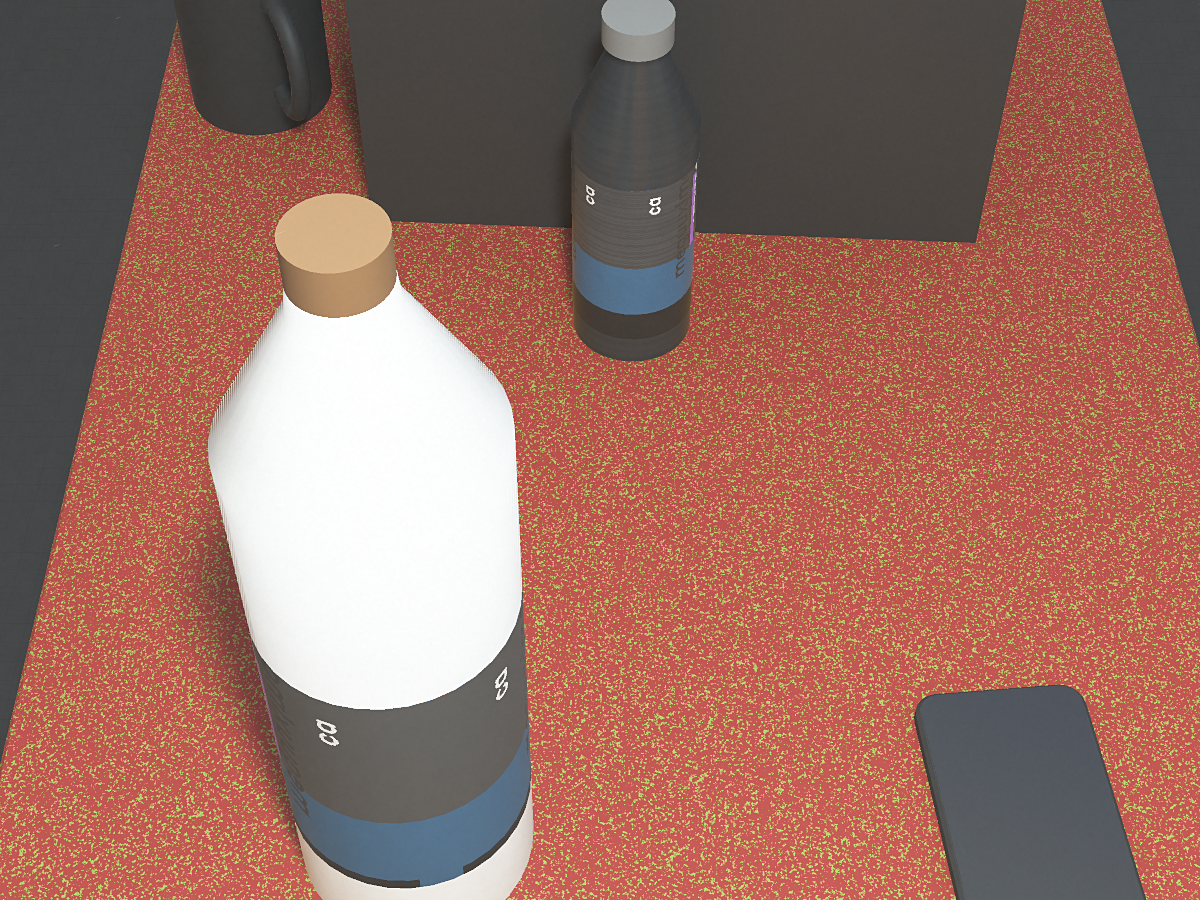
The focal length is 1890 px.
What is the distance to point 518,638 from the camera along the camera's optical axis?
1.986ft

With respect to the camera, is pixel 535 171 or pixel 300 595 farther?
pixel 535 171

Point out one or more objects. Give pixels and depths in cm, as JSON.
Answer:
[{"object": "bottle", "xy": [380, 572], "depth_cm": 52.4}]

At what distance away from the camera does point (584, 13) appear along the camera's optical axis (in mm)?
842

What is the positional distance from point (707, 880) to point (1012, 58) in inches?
15.45

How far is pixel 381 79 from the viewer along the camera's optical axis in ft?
2.873

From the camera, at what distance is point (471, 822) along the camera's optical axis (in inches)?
25.33

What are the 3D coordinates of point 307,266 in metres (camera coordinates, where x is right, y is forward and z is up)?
(-0.074, 0.477, 0.046)

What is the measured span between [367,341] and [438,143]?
42.5cm

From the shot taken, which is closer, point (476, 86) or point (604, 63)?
point (604, 63)

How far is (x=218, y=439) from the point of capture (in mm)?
533

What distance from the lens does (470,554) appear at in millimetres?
539

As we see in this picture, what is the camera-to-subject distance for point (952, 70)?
2.806 feet

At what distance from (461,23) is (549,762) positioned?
1.098 ft

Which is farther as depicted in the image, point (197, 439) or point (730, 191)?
point (730, 191)

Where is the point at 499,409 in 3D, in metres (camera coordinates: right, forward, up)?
(-0.029, 0.541, 0.012)

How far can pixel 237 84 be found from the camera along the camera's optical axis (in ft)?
3.152

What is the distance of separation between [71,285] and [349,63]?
84.7 centimetres
